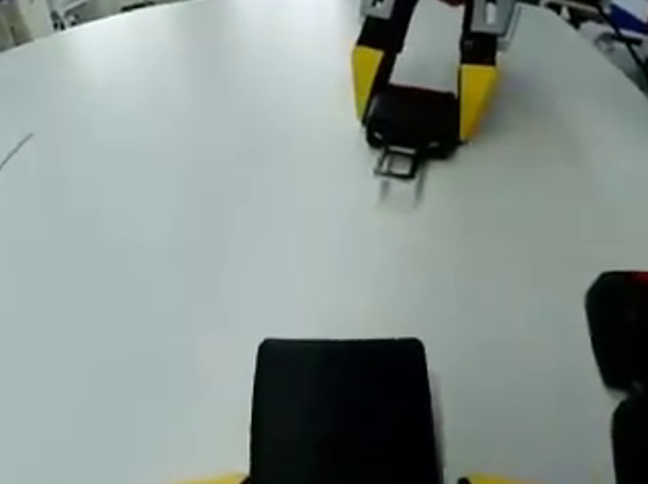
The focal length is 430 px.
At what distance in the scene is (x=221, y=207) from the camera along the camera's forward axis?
21.7cm

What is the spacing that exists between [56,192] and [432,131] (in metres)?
0.236

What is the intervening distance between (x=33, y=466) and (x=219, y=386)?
8.5 centimetres

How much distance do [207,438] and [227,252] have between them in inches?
3.43

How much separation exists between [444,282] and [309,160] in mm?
109

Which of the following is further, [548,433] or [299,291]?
[299,291]

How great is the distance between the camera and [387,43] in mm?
246

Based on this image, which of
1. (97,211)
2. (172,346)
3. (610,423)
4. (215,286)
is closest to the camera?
(610,423)

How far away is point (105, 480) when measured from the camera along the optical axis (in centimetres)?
12.0

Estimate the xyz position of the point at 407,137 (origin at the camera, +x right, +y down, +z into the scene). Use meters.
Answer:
(0.046, -0.058, 0.232)

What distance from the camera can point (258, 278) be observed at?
7.16 inches

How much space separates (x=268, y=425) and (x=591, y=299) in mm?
132

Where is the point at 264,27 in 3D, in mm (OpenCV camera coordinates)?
(-69, -242, 442)

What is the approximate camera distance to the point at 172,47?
16.62 inches

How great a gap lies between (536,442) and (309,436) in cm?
8.3

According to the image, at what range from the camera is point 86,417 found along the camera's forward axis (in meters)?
0.138

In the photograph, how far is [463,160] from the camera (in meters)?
0.237

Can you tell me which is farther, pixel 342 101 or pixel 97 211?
pixel 342 101

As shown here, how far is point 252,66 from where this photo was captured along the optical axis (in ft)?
1.156

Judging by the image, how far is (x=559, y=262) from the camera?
179mm

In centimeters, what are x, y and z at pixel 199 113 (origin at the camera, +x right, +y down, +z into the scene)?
(-9.0, -9.4, 29.4)

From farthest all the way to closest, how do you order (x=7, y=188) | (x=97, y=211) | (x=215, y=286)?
(x=7, y=188) > (x=97, y=211) > (x=215, y=286)

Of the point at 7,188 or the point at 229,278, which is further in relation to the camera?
the point at 7,188
